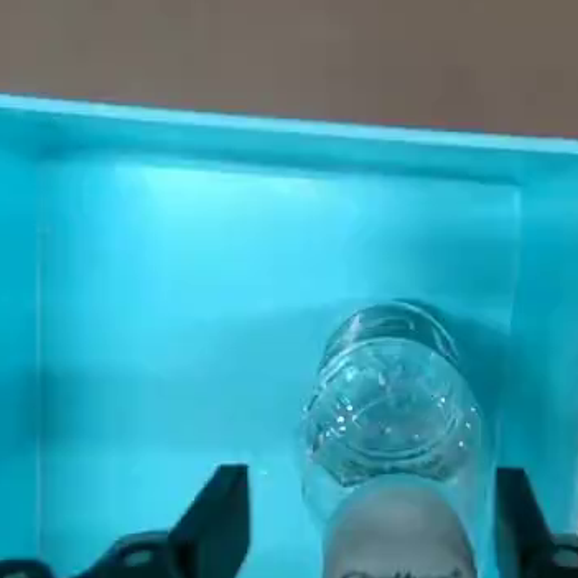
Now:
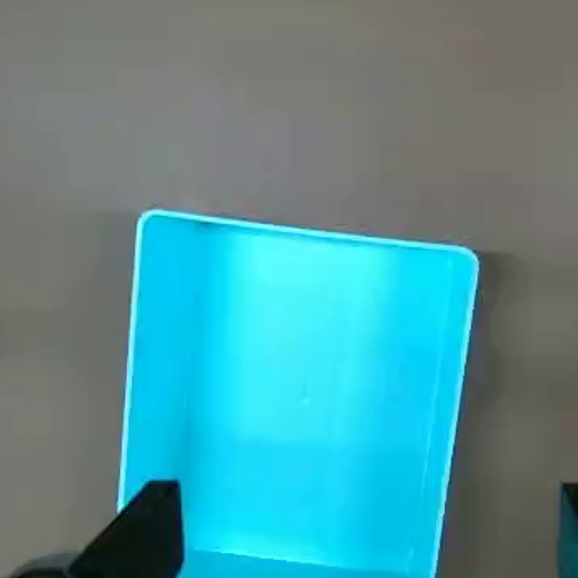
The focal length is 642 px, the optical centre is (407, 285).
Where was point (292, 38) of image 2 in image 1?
out of view
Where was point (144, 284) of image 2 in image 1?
out of view
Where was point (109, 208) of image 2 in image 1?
out of view
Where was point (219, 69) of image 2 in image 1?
out of view
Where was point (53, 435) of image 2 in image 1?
out of view
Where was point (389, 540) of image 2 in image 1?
out of view
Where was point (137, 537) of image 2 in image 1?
on the gripper
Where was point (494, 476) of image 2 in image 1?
out of view
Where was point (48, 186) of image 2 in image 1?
out of view
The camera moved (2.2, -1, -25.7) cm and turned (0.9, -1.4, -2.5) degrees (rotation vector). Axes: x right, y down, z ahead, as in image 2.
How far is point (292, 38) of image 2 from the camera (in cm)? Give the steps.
In image 1: out of view, so can't triangulate
Estimated depth ≈ 52.7 cm
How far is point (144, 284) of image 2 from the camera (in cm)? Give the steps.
In image 1: out of view, so can't triangulate
Estimated depth ≈ 46.0 cm
